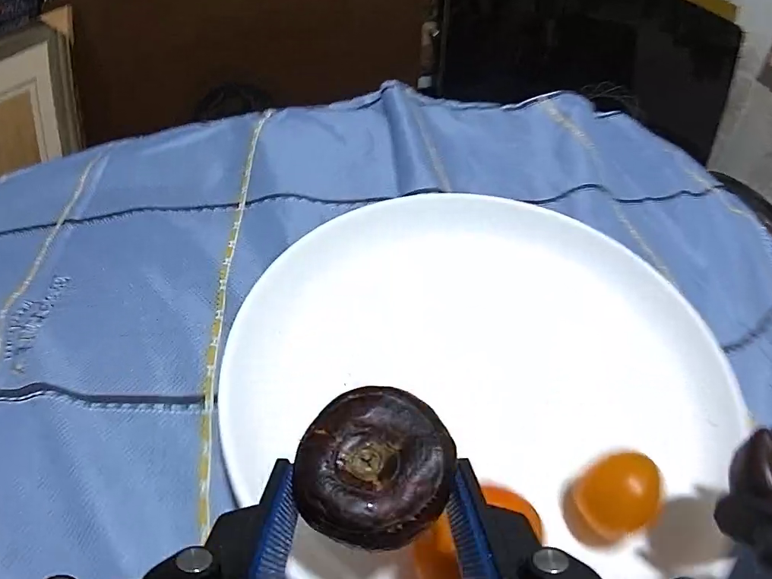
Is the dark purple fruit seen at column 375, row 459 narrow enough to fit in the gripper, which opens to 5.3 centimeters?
Yes
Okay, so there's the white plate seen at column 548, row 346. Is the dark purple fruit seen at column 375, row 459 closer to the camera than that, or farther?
closer
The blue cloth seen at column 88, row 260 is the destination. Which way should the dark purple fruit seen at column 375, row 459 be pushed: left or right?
left
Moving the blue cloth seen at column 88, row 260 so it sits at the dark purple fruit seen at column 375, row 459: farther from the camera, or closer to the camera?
closer
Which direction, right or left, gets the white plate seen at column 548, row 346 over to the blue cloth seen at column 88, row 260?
left
